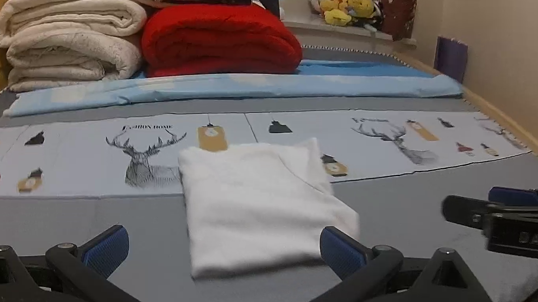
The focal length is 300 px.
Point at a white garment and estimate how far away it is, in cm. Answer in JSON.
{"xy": [257, 202], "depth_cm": 42.0}
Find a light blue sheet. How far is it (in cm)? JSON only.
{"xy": [234, 87], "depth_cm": 91.1}
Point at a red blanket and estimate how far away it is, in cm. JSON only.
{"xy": [222, 40], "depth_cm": 97.1}
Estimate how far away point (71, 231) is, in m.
0.42
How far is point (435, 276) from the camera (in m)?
0.07
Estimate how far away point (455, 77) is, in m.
1.33
